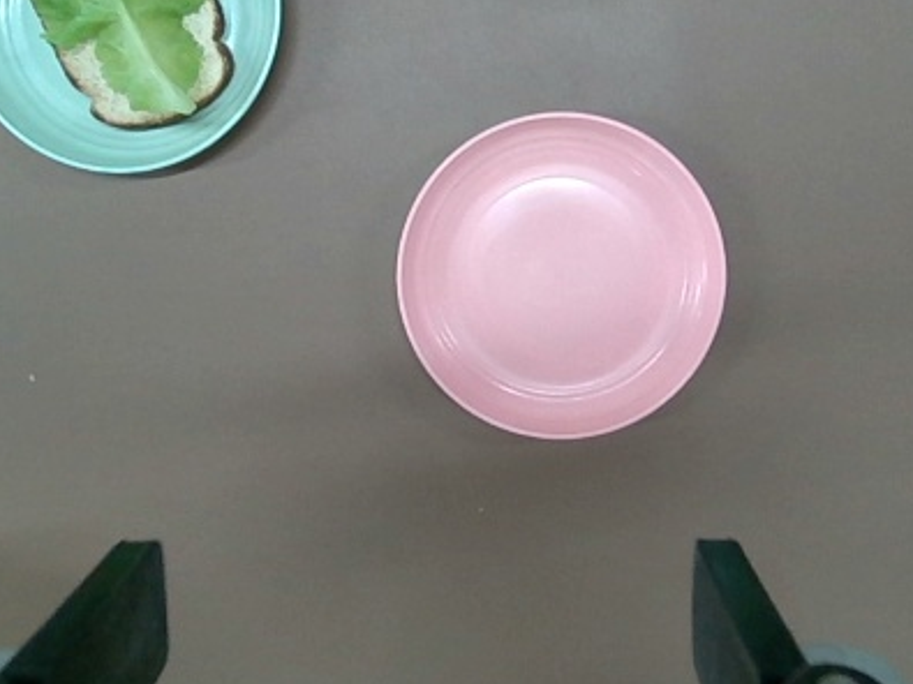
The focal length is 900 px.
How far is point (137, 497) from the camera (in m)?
0.58
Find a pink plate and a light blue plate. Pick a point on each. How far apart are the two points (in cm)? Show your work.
Pink plate: at (560, 248), depth ~ 55.9 cm
Light blue plate: at (10, 63), depth ~ 54.7 cm
Gap in the image plane ~ 35.7 cm
Depth gap = 55.9 - 54.7 = 1.2 cm
Straight-line distance = sqrt(gap in the image plane**2 + depth gap**2) = sqrt(35.7**2 + 1.2**2) = 35.7 cm
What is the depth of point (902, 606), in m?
0.57
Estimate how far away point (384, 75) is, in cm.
56.0
